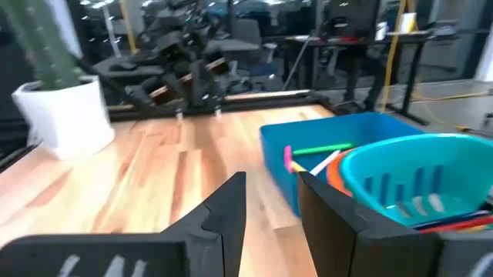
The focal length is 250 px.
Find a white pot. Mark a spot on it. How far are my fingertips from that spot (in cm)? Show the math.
Where the fingertips would meet: pixel (275, 181), depth ≈ 10.9 cm
White pot: pixel (64, 112), depth ≈ 45.9 cm
Ahead = object depth - fingertip depth = 45.9 - 10.9 = 35.0 cm
Right of the fingertips ≈ -35.7 cm
Down from the fingertips ≈ -6.8 cm
Straight-line distance = √(ahead² + right² + down²) = √(35.0² + (-35.7)² + (-6.8)²) = 50.5 cm
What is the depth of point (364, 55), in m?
2.723
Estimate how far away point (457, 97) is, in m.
3.650
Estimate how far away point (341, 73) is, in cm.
313.3
